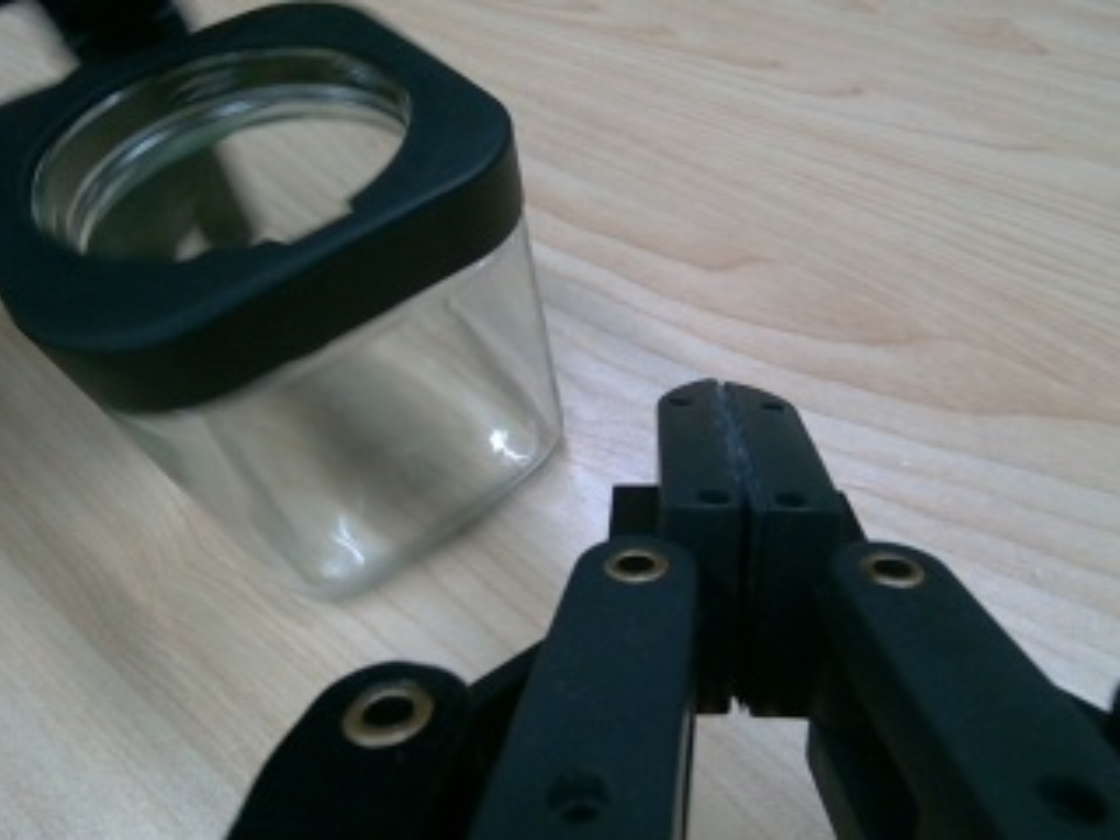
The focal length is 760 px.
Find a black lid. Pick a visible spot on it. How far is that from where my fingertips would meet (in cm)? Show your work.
Where the fingertips would meet: at (716, 478), depth ≈ 11.2 cm
Black lid: at (159, 330), depth ≈ 9.1 cm
Forward = object depth - fingertip depth = 9.1 - 11.2 = -2.1 cm
Right of the fingertips ≈ -6.9 cm
Down from the fingertips ≈ -1.9 cm
Straight-line distance = sqrt(forward^2 + right^2 + down^2) = sqrt((-2.1)^2 + (-6.9)^2 + (-1.9)^2) = 7.5 cm
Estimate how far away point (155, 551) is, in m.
0.164
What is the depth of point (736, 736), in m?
0.139
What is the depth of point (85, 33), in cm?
13.4
